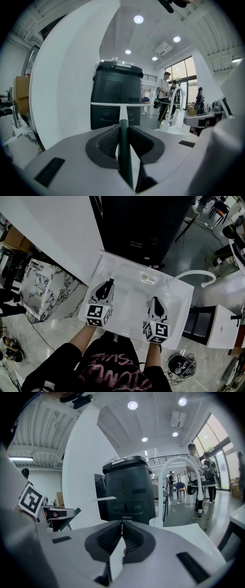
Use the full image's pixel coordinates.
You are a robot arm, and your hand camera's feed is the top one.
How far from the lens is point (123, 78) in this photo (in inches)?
20.74

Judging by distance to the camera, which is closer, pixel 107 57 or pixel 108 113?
pixel 108 113

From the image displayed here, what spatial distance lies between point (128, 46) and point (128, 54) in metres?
0.778

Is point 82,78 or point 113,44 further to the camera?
point 113,44

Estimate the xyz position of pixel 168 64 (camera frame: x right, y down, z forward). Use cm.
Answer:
(469.7, -343.8, 458.2)

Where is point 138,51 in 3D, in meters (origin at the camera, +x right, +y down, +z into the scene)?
(1.483, -4.371, 4.568)

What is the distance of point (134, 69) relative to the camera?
0.501m

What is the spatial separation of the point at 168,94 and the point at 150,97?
4.849m

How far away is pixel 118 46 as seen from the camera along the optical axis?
4259 millimetres

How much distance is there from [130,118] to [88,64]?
557 millimetres

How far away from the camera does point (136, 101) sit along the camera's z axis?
22.57 inches

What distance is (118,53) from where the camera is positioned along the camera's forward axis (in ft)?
15.828

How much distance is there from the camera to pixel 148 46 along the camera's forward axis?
151.22 inches

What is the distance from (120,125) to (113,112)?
422 mm

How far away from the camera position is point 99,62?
0.455 meters

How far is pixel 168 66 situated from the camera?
15.806 feet

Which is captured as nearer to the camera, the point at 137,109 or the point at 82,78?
the point at 82,78
